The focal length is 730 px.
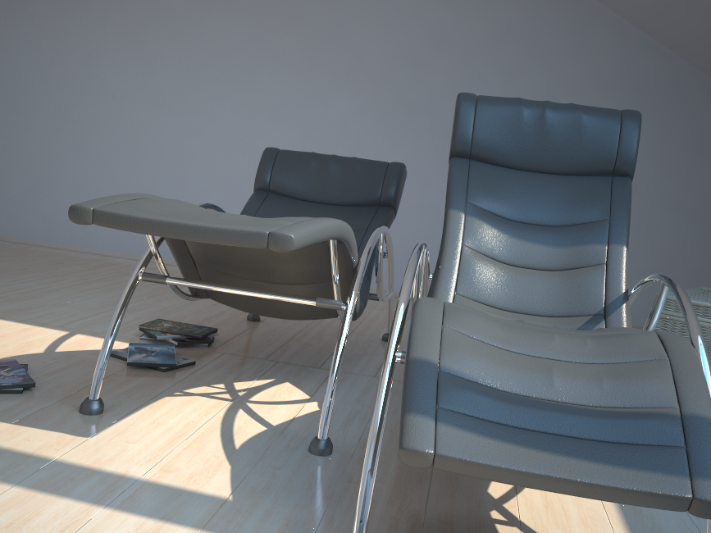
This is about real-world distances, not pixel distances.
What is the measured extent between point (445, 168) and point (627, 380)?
12.5ft

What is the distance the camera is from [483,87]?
17.1 ft

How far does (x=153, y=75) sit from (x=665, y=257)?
13.2 ft

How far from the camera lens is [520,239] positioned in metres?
2.71

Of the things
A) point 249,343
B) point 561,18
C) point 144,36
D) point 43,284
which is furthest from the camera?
point 144,36

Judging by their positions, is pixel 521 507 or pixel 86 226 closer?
pixel 521 507

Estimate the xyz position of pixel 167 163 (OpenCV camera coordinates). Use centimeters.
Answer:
(-145, -80, 566)

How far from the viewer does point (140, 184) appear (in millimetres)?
5717

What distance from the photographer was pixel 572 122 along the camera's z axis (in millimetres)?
2860

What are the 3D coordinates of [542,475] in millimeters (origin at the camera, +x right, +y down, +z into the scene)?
(354, 395, 1369)

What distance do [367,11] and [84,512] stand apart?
4.39 m

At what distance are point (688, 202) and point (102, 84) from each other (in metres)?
4.45

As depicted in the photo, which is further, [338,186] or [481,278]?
[338,186]

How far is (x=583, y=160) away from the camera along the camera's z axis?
2843 millimetres

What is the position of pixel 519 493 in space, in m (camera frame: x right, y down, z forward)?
(0.48, 0.66, 2.11)

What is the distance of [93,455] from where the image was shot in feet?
6.66

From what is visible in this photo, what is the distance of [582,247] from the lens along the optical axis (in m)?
2.65

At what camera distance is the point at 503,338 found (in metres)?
1.79

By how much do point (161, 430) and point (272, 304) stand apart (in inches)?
28.7

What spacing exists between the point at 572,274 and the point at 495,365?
3.51ft

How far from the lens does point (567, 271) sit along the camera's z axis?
8.63 ft

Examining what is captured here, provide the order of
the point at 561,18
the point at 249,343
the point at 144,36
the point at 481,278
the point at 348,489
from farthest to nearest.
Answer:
the point at 144,36, the point at 561,18, the point at 249,343, the point at 481,278, the point at 348,489

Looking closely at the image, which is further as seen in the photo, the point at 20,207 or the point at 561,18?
the point at 20,207
